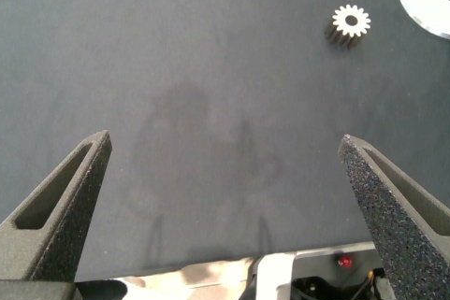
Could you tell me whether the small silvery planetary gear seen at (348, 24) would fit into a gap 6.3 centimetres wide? yep
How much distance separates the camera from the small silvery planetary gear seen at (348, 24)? 34.4 centimetres
